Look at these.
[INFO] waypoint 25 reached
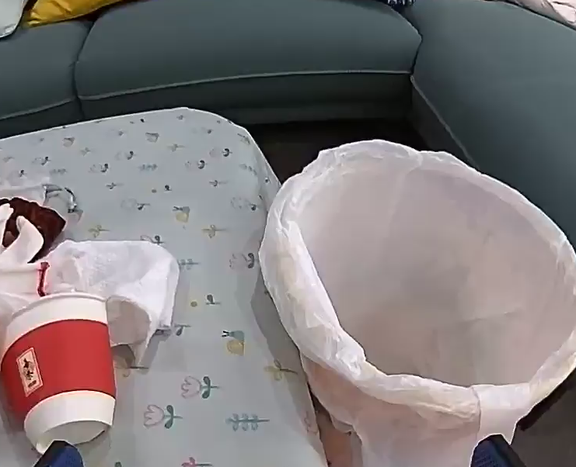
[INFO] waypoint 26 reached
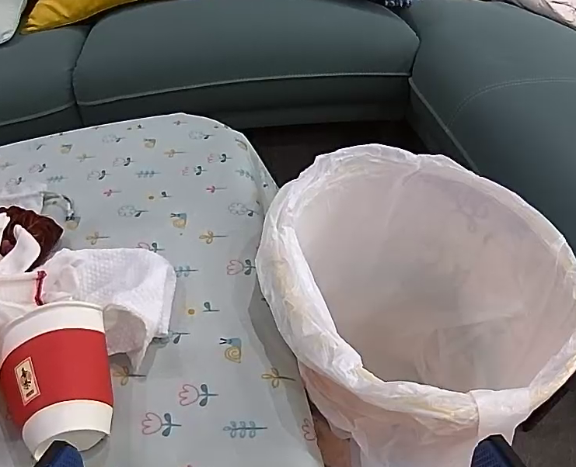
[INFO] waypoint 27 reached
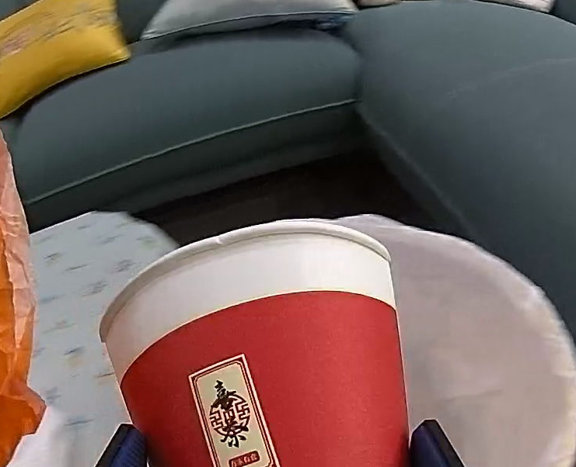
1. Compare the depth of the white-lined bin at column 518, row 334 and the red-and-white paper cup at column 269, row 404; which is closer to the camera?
the red-and-white paper cup
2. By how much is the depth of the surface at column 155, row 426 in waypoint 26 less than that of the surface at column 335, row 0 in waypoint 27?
64.0 cm
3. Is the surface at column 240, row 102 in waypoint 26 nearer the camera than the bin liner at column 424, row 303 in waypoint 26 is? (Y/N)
N
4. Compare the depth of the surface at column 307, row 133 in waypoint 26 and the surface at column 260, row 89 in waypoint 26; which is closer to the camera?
the surface at column 260, row 89 in waypoint 26
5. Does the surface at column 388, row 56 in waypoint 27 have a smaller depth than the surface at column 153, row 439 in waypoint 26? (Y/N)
N
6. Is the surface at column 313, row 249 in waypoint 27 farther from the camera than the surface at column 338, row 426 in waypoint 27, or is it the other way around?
the surface at column 313, row 249 in waypoint 27
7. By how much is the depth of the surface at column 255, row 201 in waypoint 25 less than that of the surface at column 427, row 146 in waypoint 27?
26.5 cm
